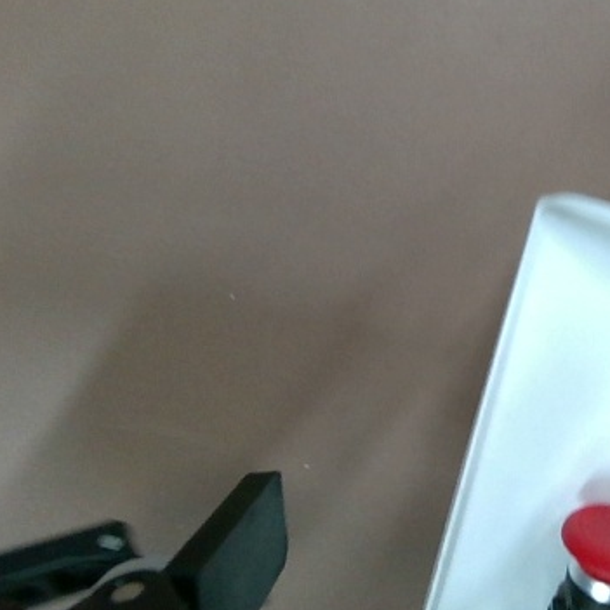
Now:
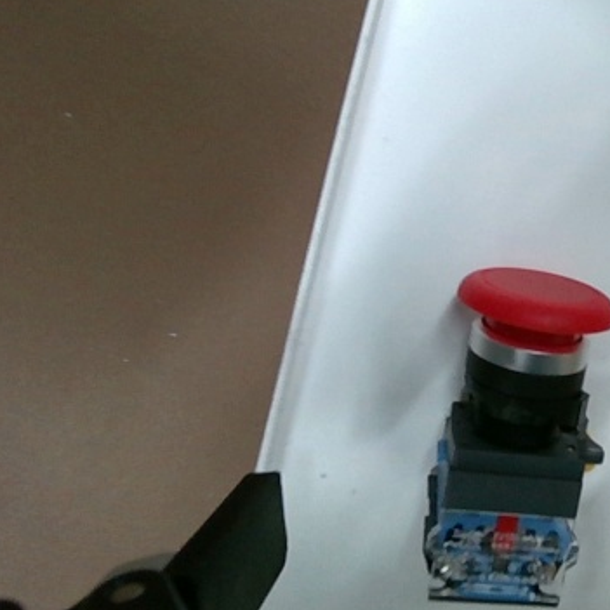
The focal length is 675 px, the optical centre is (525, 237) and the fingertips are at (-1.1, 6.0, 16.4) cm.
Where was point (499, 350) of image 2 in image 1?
[588, 582]
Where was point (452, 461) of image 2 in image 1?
out of view
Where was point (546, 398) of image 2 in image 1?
out of view
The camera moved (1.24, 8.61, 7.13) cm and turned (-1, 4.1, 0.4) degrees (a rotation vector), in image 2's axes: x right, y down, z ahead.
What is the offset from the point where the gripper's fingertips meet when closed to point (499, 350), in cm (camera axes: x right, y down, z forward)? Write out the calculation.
In image 1: (588, 582)
Lens distortion: small
Corrected for the turn = (588, 582) rotated by (1, -4.1, -0.4) degrees = (542, 566)
Parallax in y = 566 - 350 = 216 px
Pixels from centre = 566 - 237 = 329 px
Depth = (focal length * move down - pixels from centre * move ahead) / parallax = (675 * 8.61 - 329 * 7.13) / 216 = (5811.75 - 2345.77) / 216 = 3465.98 / 216 = 16.0 cm
Right of the camera = (x - centre x) * depth / focal length = (499 - 525) * 16.0 / 675 = -0.6 cm
Down from the camera = (y - centre y) * depth / focal length = (350 - 237) * 16.0 / 675 = 2.7 cm
From the fingertips = (right, down, depth) - fingertips = (-0.6, 2.7, 16.0) - (-1.1, 6.0, 16.4) = (0.5, -3.3, -0.4) cm
Would the fingertips close on that exact spot? no
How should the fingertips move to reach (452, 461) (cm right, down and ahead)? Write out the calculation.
In image 1: out of view, so can't triangulate
Estimated depth ~ 15.4 cm
Right of the camera = (x - centre x) * depth / focal length = (452 - 525) * 15.4 / 675 = -1.7 cm
Down from the camera = (y - centre y) * depth / focal length = (461 - 237) * 15.4 / 675 = 5.1 cm
From the fingertips = (right, down, depth) - fingertips = (-1.7, 5.1, 15.4) - (-1.1, 6.0, 16.4) = (-0.6, -0.9, -1.0) cm
Would the fingertips close on that exact spot? yes
